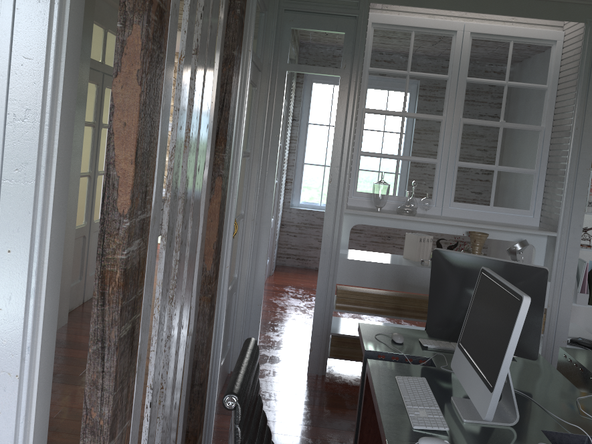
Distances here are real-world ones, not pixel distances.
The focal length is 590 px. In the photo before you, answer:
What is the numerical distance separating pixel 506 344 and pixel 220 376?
222cm

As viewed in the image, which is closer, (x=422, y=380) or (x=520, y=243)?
(x=422, y=380)

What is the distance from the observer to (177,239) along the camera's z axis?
2.08 meters

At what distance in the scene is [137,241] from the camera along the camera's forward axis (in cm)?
141

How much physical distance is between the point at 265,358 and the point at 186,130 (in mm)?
2872

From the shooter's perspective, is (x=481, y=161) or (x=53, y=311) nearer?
(x=53, y=311)

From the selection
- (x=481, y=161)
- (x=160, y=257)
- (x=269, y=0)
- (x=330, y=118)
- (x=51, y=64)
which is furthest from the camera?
(x=330, y=118)

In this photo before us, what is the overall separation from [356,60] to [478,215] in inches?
59.3

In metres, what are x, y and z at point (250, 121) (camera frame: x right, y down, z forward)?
(-0.30, -0.66, 3.85)

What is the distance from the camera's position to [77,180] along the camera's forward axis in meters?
4.64

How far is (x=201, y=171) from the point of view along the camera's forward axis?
2321mm

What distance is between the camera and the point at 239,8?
250 cm

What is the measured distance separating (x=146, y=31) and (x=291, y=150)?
21.9ft

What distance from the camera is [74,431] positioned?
317cm

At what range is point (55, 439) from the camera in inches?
121

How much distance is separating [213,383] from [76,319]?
2353 mm

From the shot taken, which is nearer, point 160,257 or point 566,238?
point 160,257

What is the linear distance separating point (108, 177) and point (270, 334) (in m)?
3.97

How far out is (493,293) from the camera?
7.00 feet

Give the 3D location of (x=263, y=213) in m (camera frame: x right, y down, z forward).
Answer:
(-0.23, -0.06, 4.22)

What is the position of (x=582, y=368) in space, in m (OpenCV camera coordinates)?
(1.34, 0.68, 2.83)

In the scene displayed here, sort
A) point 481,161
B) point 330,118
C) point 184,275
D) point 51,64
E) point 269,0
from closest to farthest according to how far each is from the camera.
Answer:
1. point 51,64
2. point 184,275
3. point 269,0
4. point 481,161
5. point 330,118

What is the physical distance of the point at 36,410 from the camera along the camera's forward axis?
67.4 inches
